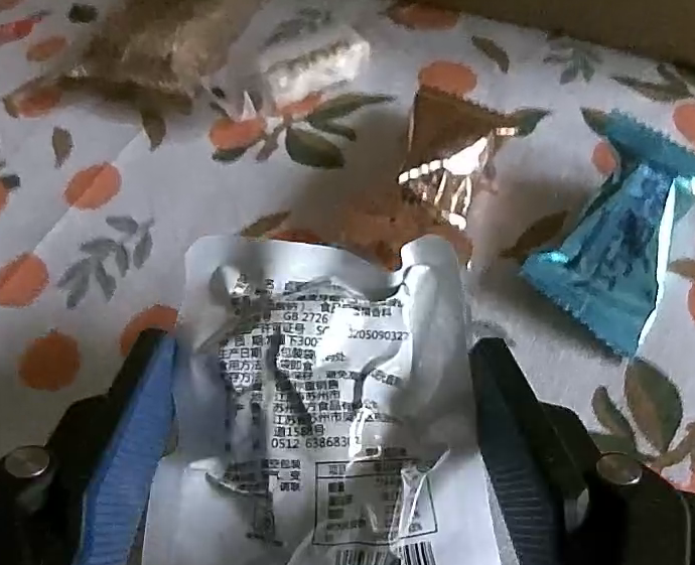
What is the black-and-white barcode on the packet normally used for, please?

Scanning to identify the product.

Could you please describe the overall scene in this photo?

A two-fingered gripper is positioned around a shiny silvery-white packet covered in printed text. Several small wrapped items, including a shiny blue one and a coppery one, lie beyond it. They rest on a pale cloth patterned with orange round shapes and leaves.

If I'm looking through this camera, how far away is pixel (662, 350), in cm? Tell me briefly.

I'd estimate 14.6 cm.

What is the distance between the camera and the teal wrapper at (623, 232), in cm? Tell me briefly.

Roughly 15.2 cm.

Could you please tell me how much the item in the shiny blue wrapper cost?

I'm sorry, but the photo doesn't show its price.

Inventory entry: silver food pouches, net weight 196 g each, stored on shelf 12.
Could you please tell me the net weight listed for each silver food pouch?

196 g each.

